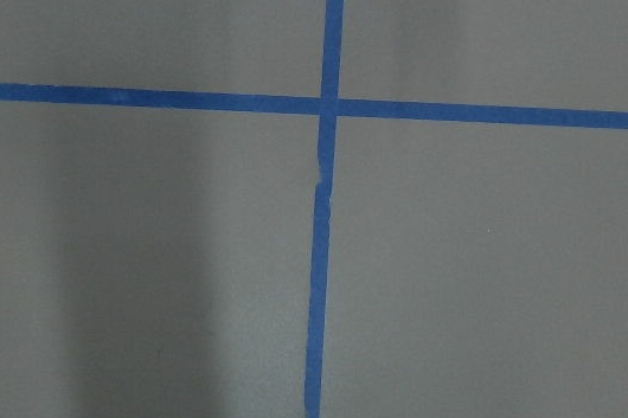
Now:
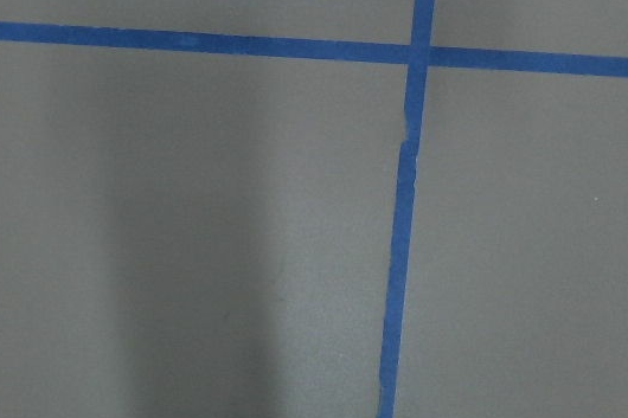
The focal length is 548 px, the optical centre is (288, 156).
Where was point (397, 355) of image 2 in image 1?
[320, 381]
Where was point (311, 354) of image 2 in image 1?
[240, 384]
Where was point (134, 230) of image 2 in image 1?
[70, 272]
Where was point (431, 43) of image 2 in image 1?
[339, 96]
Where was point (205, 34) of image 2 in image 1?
[135, 90]
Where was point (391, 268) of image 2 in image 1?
[311, 299]
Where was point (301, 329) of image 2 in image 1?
[230, 360]
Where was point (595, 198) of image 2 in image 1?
[488, 230]
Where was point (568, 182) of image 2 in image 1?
[463, 217]
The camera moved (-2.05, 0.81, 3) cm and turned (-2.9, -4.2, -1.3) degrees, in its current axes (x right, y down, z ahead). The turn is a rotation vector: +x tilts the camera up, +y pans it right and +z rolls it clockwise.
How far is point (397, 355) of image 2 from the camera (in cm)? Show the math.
In image 1: (320, 381)
Lens distortion: small
With the camera's turn undone = (320, 381) rotated by (2.9, 4.2, 1.3) degrees = (355, 352)
Parallax in x = 355 - 397 = -42 px
Pixels from centre = 355 - 288 = 67 px
Depth = (focal length * move right - pixels from centre * move ahead) / parallax = (548 * (-2.05) - 67 * 3) / (-42) = (-1123.4 - 201) / (-42) = -1324.4 / (-42) = 31.5 cm
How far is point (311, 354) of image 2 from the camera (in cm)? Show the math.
In image 1: (240, 384)
Lens distortion: small
With the camera's turn undone = (240, 384) rotated by (2.9, 4.2, 1.3) degrees = (276, 351)
Parallax in x = 276 - 311 = -35 px
Pixels from centre = 276 - 288 = -12 px
Depth = (focal length * move right - pixels from centre * move ahead) / parallax = (548 * (-2.05) - (-12) * 3) / (-35) = (-1123.4 - (-36)) / (-35) = -1087.4 / (-35) = 31.1 cm
